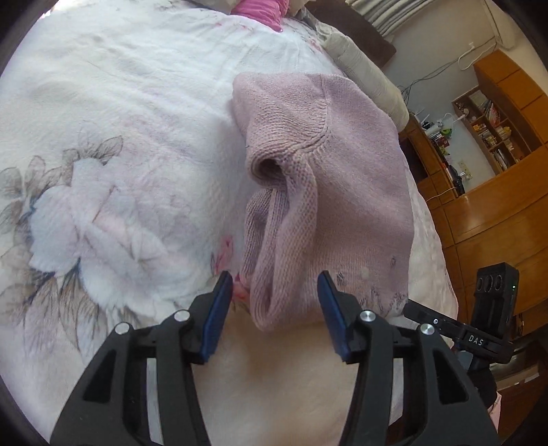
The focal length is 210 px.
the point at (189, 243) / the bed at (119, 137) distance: 10.9 centimeters.
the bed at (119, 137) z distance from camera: 12.6 centimeters.
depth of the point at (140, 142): 13.7 centimeters.
